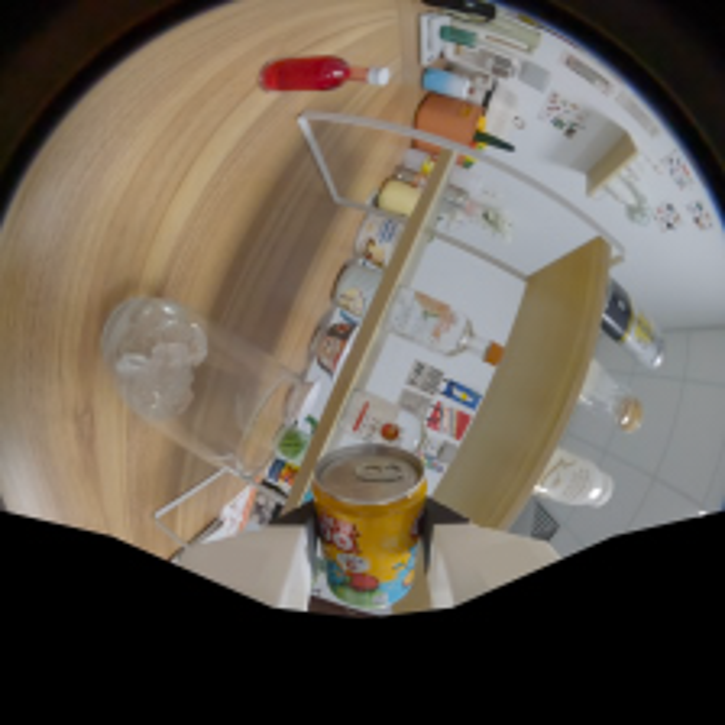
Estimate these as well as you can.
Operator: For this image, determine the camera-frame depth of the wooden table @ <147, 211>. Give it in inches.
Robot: 4.7in
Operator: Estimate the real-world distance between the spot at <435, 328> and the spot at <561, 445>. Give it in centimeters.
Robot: 246.6cm
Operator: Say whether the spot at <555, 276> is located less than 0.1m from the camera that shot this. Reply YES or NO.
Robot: NO
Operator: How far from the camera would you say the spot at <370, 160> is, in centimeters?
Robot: 41.9cm
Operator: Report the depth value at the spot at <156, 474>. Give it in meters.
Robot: 0.231m
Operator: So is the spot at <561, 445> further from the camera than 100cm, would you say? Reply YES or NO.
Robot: YES
